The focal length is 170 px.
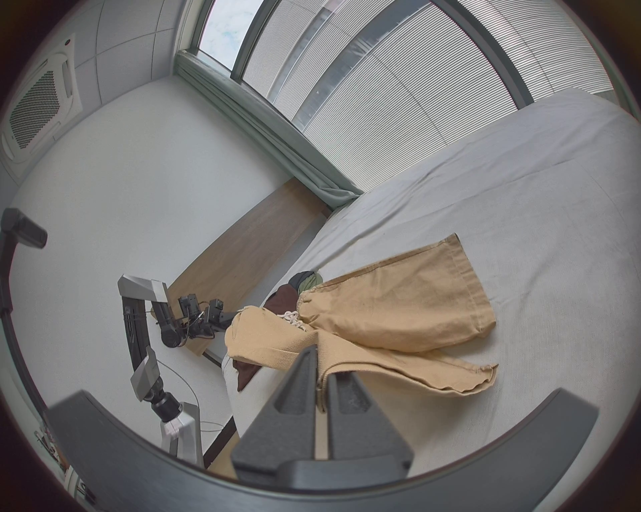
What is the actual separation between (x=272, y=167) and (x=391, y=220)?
47.44 inches

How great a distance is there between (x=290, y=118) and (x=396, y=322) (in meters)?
1.535

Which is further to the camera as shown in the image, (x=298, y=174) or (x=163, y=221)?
(x=298, y=174)

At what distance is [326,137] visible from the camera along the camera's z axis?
3.716ft

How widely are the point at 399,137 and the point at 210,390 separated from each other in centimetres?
198.5

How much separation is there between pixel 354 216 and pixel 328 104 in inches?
32.71

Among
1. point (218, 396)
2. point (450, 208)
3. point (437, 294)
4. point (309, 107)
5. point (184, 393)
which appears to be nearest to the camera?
point (437, 294)

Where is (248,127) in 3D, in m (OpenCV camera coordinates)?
(-0.606, -1.088, 1.183)

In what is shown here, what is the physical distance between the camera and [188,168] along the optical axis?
3.264 ft

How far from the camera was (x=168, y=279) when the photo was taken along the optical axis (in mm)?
815

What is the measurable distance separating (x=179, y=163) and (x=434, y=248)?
1.575 metres

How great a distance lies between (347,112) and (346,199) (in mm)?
638

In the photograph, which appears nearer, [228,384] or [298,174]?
[228,384]

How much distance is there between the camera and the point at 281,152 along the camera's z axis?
4.115 ft

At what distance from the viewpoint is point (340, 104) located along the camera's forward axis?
0.922 m

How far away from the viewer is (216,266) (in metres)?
0.963

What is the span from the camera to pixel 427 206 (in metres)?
0.472

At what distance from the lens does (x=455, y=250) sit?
27.8 centimetres

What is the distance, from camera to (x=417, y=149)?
90.6 cm

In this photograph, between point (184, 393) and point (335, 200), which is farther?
point (335, 200)

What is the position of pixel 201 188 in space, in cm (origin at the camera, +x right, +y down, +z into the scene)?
(-84.2, -48.1, 102.8)

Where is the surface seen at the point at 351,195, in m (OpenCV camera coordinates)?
(0.241, -0.470, 1.276)

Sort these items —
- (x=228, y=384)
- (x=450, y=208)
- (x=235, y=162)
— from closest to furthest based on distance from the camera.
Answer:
(x=450, y=208)
(x=228, y=384)
(x=235, y=162)
